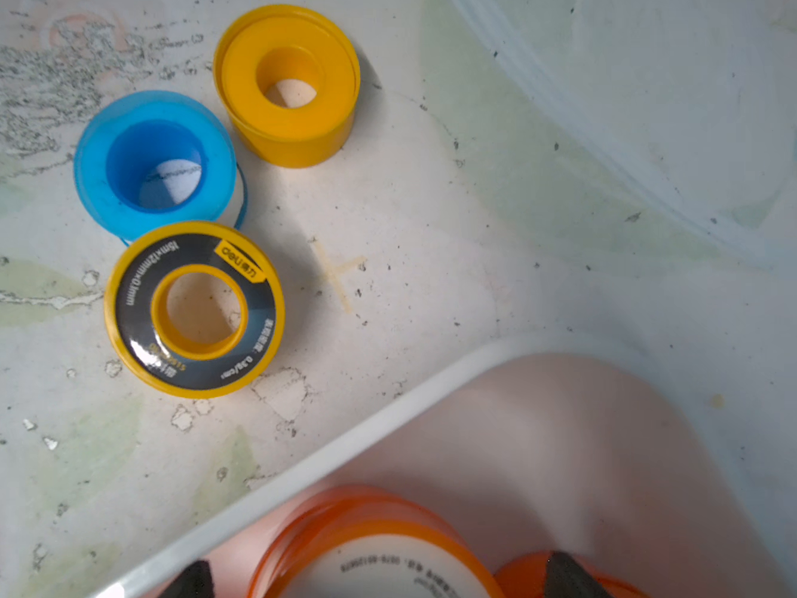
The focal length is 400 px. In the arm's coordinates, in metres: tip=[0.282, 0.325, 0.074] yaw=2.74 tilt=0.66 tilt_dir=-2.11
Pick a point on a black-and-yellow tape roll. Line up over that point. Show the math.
Black-and-yellow tape roll: at (195, 310)
Going straight down, the gripper lands at: (366, 560)
Gap right in the picture ≈ -0.064 m
Gap up in the picture ≈ 0.073 m
Picture right, in the arm's axes = (cos(yaw), sin(yaw)) = (cos(2.74), sin(2.74)) = (-0.920, 0.391)
Picture up, in the arm's axes = (-sin(yaw), cos(yaw)) = (-0.391, -0.920)
Move = gap right * picture right + gap up * picture up = -0.064 * (-0.920, 0.391) + 0.073 * (-0.391, -0.920) = (0.030, -0.092) m
New position = tip + move = (0.282, 0.325) + (0.030, -0.092) = (0.312, 0.233) m
Length of the move = sqrt(0.030^2 + (-0.092)^2) = 0.097 m
Already lined up (within 0.02 m)? 0.097 >= 0.02, so no
